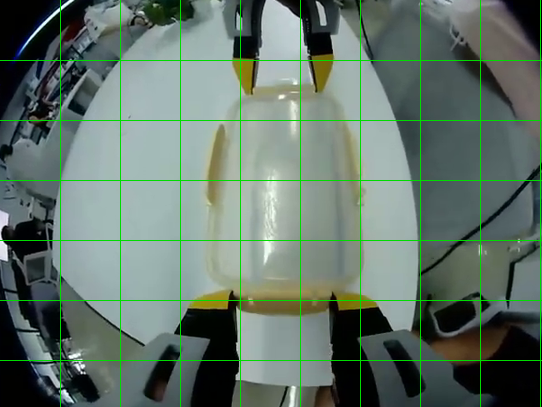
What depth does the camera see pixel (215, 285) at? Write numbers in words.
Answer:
Twenty-three centimetres.
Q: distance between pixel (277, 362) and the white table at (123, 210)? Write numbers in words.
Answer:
Thirty-eight centimetres.
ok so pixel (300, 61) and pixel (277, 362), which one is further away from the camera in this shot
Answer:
Pixel (300, 61).
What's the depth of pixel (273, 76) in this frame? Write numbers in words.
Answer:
Thirty centimetres.
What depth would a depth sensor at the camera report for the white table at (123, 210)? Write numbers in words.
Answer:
Thirty centimetres.
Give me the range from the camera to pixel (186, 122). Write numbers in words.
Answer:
Thirty-one centimetres.
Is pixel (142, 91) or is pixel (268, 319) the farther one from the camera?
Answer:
Pixel (142, 91).
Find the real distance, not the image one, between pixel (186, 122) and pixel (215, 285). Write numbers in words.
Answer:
Twenty-eight centimetres.
